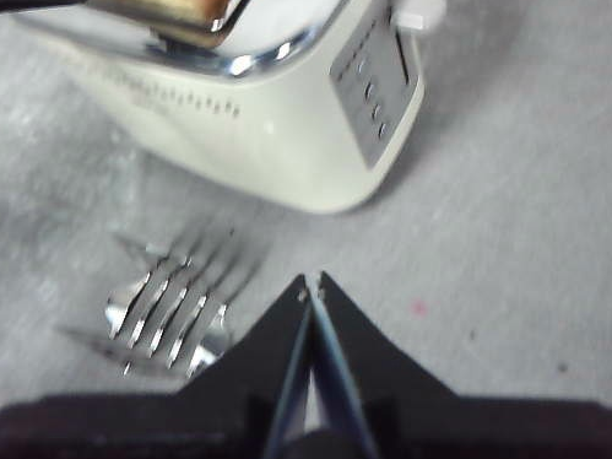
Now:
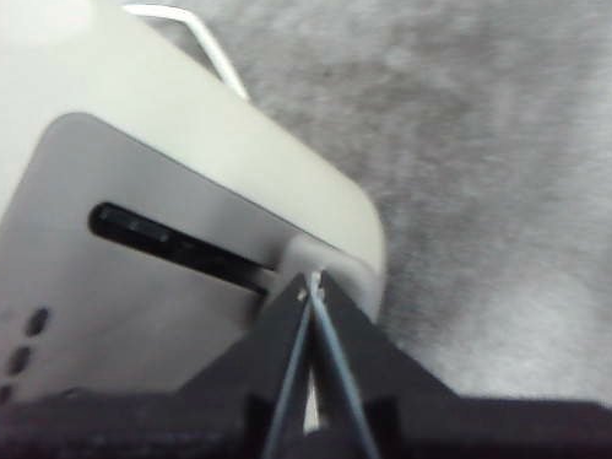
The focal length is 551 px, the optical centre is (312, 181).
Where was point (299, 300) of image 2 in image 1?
on the gripper
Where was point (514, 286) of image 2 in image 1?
[484, 115]
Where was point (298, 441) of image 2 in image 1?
on the gripper
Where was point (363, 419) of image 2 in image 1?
on the gripper
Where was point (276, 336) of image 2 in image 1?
on the gripper
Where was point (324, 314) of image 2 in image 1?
on the gripper
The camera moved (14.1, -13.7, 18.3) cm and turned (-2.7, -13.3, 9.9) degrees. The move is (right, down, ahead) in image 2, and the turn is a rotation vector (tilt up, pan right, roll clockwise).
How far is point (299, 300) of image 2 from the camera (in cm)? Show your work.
Same point in image 1: it moves with the camera, so can't triangulate
Estimated depth: about 11.2 cm
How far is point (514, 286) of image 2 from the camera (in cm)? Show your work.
Same point in image 1: (484, 115)
Lens distortion: small
With the camera's turn undone = (484, 115) rotated by (2.7, 13.3, -9.9) degrees = (621, 36)
Disparity in y = 36 - 286 = -250 px
Pixels from centre = 36 - 181 = -145 px
Depth = (focal length * move down - pixels from centre * move ahead) / disparity = (551 * (-13.7) - (-145) * 18.3) / (-250) = (-7548.7 - (-2653.5)) / (-250) = -4895.2 / (-250) = 19.6 cm
